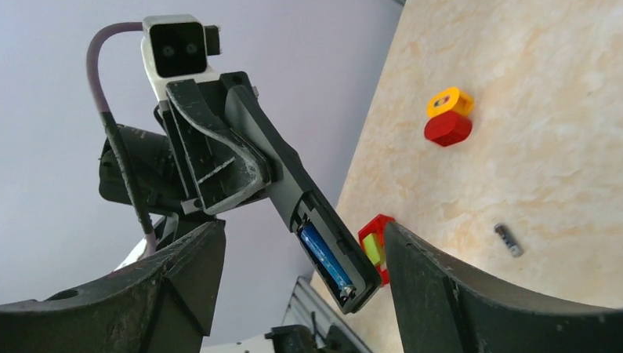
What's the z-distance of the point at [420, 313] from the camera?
approx. 10.0 cm
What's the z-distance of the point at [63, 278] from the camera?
approx. 64.1 cm
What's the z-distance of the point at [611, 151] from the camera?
approx. 31.8 cm
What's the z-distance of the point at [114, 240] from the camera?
approx. 66.7 cm
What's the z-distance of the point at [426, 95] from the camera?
approx. 60.1 cm
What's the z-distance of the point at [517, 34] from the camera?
approx. 46.3 cm
